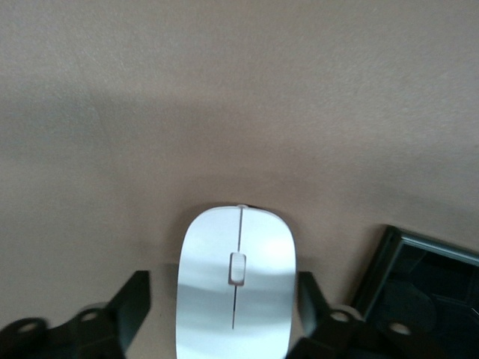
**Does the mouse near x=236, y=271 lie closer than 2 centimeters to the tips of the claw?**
No.

